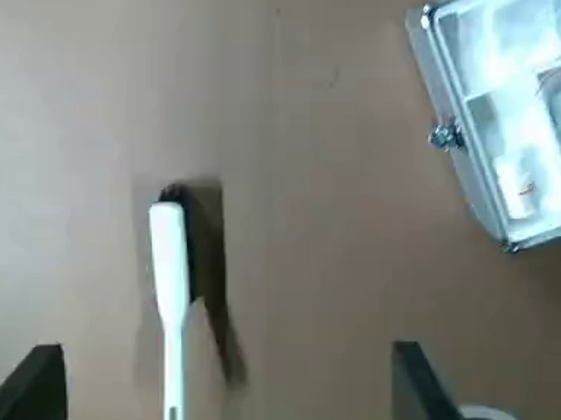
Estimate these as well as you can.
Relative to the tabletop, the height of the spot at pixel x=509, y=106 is 9 cm.
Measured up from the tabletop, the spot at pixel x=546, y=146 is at 9 cm.
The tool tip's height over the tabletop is 50 cm.
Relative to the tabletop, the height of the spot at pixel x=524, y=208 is 11 cm.
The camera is 64 cm above the tabletop.
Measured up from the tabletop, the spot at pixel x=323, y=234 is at 0 cm.
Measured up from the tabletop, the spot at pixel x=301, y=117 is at 0 cm.
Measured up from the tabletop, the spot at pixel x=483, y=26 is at 11 cm.
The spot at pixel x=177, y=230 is 5 cm above the tabletop.
